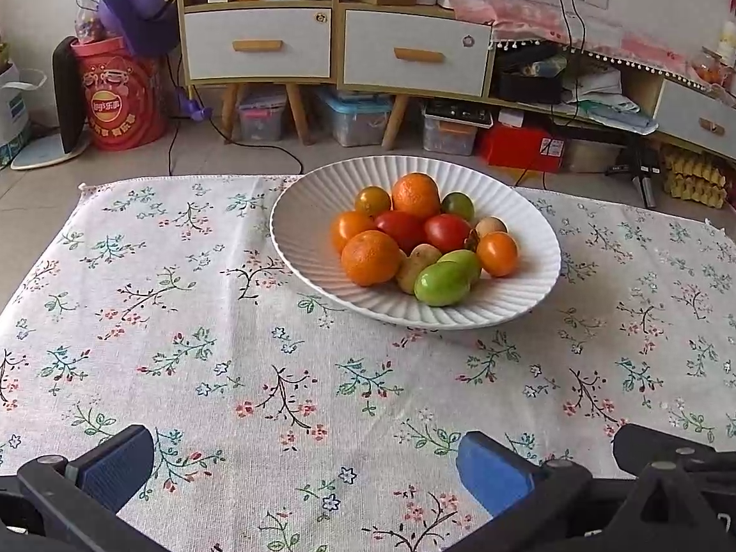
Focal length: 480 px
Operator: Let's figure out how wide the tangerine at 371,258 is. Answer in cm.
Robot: Roughly 3.7 cm.
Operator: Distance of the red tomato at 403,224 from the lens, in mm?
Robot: Close to 329 mm.
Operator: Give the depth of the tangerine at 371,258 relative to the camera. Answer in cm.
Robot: I'd estimate 28.3 cm.
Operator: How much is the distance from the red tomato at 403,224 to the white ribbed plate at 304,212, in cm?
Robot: I get 7.3 cm.
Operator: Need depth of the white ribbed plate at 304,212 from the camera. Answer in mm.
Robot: Roughly 347 mm from the viewpoint.
